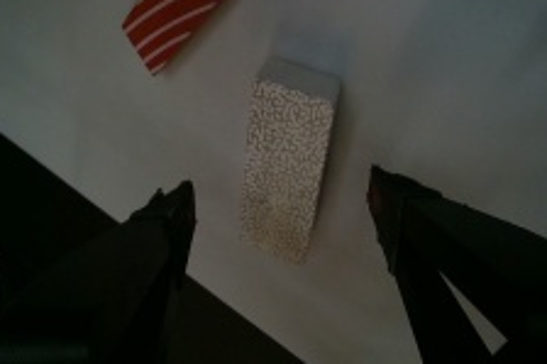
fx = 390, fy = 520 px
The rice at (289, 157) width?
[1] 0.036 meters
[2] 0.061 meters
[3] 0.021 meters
1

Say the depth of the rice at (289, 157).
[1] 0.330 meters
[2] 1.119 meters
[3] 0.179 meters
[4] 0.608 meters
3

